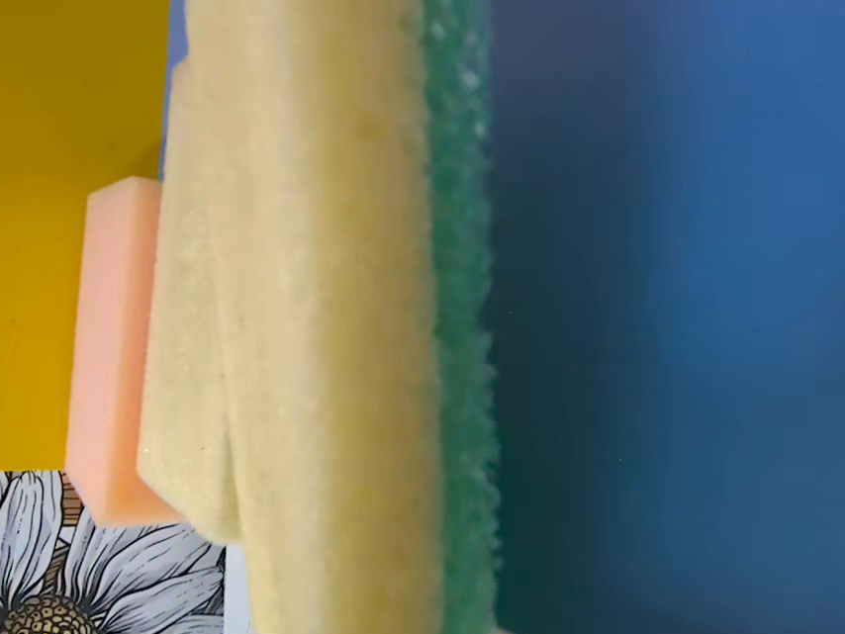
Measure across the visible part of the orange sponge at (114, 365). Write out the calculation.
Physical span ≈ 10.6 cm
Opposite edges: (105, 187), (123, 524)
Apparent span = √((123 − 105)² + (524 − 187)²) = 337 px
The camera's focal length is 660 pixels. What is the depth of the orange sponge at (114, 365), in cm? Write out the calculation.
Distance from the camera = focal length × physical span / apparent span = 660 × 10.6 / 337 = 20.8 cm
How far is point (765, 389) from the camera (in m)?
0.070
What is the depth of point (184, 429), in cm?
17.1
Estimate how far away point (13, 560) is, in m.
0.531
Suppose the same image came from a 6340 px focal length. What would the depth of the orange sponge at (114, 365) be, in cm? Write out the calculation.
Distance from the camera = focal length × physical span / apparent span = 6340 × 10.6 / 337 = 199.4 cm
